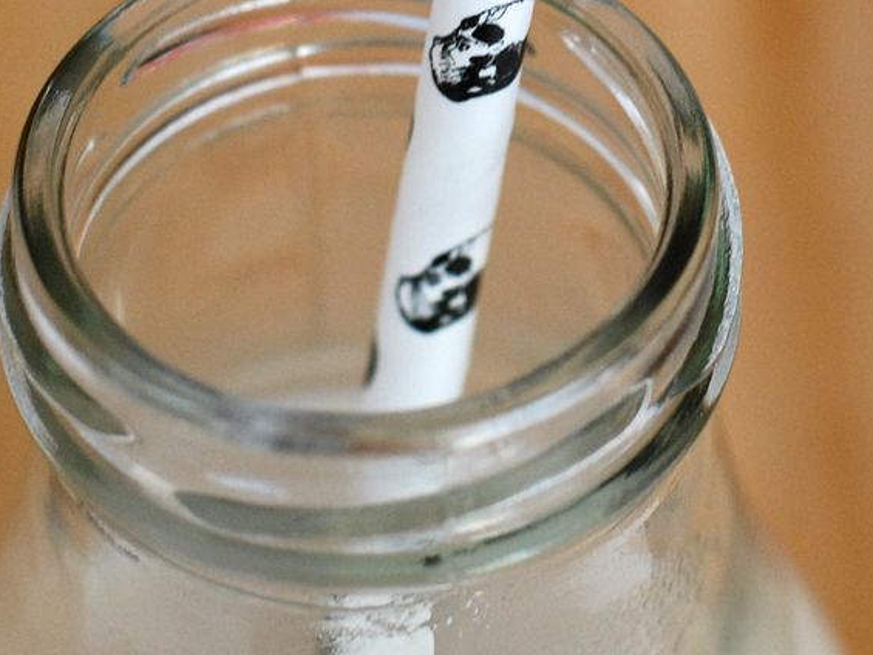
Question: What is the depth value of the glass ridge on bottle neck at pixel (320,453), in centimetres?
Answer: 23.1cm

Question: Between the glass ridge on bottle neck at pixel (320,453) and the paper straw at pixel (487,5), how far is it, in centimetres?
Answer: 2.8cm

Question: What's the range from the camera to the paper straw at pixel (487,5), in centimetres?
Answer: 23.7cm

